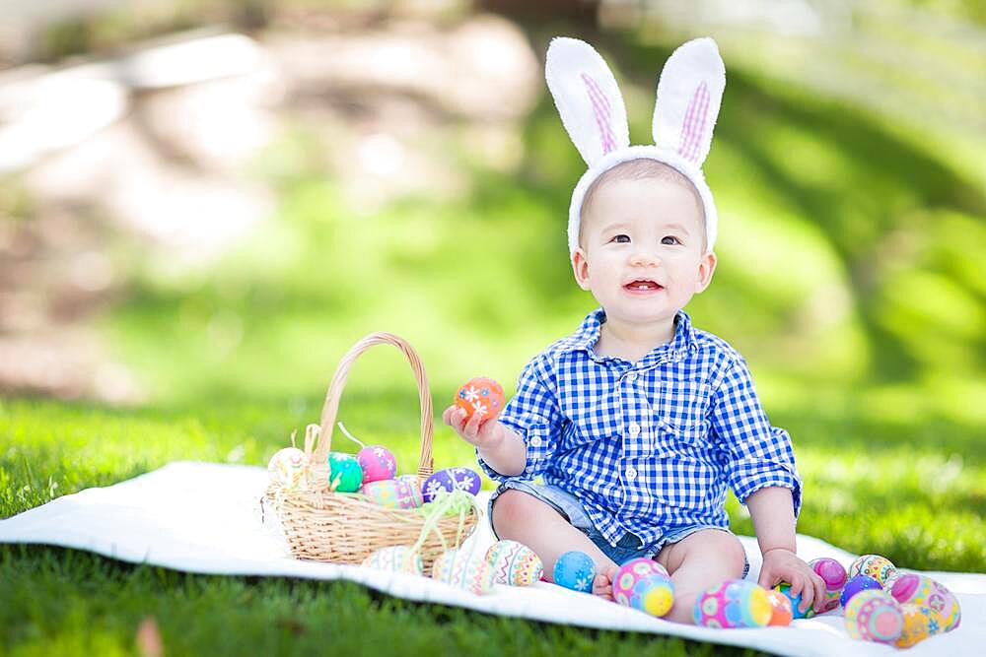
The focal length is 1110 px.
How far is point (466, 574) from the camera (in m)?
2.463
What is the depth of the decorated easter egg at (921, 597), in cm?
245.5
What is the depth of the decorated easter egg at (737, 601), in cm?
234.0
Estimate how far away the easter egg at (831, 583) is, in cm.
273.8
